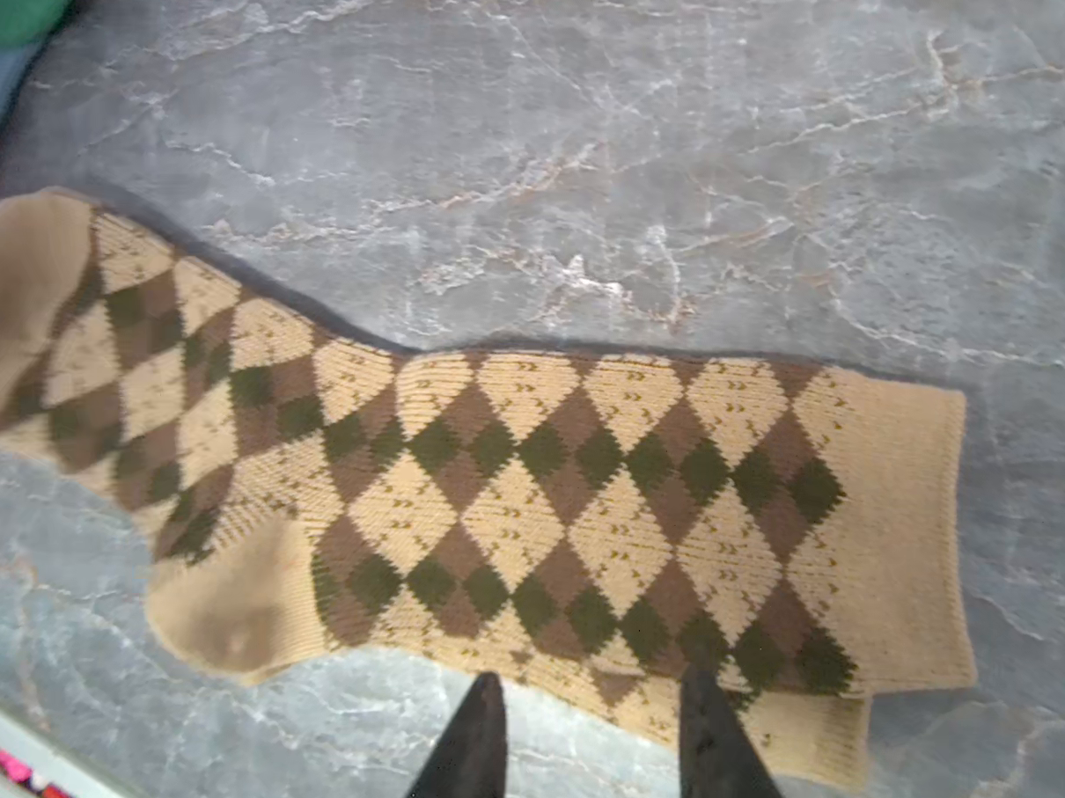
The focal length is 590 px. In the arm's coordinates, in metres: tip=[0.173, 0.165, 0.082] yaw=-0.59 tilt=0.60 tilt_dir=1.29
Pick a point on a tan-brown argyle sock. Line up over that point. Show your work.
Tan-brown argyle sock: pixel (579, 526)
Where the gripper would land: (639, 602)
Error right in the picture ≈ -0.017 m
Error up in the picture ≈ 0.018 m
Picture right, in the arm's axes = (cos(yaw), sin(yaw)) = (cos(-0.59), sin(-0.59)) = (0.831, -0.556)
Picture up, in the arm's axes = (-sin(yaw), cos(yaw)) = (0.556, 0.831)
Move = error right · picture right + error up · picture up = -0.017 · (0.831, -0.556) + 0.018 · (0.556, 0.831) = (-0.004, 0.024) m
New position = tip + move = (0.173, 0.165) + (-0.004, 0.024) = (0.169, 0.189) m
Distance to move = √((-0.004)² + 0.024²) = 0.024 m
Lined up before the move (within 0.02 m)? 0.024 ≥ 0.02, so no
